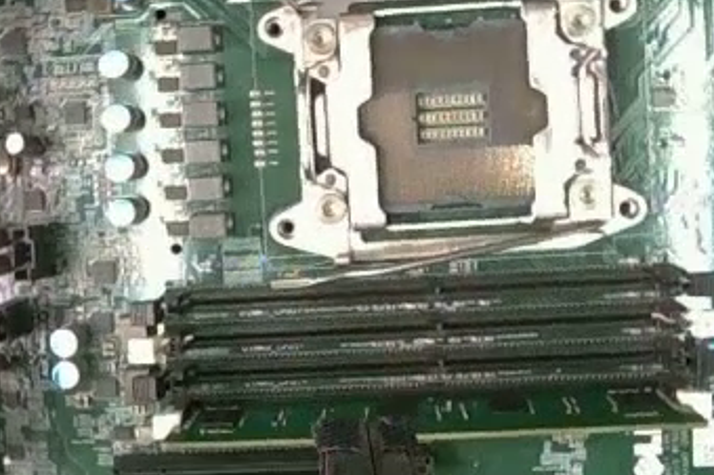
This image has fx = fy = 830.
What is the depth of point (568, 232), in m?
0.228
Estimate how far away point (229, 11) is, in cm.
23.5
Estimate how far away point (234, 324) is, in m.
0.237
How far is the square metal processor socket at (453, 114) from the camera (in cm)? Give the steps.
Actual span ~ 8.4 cm
Endpoints: (301, 123), (608, 106)
Apparent span = sqrt((608 - 301)**2 + (123 - 106)**2) = 307 px
Distance = focal length * actual span / apparent span = 830 * 8.4 / 307 = 22.7 cm
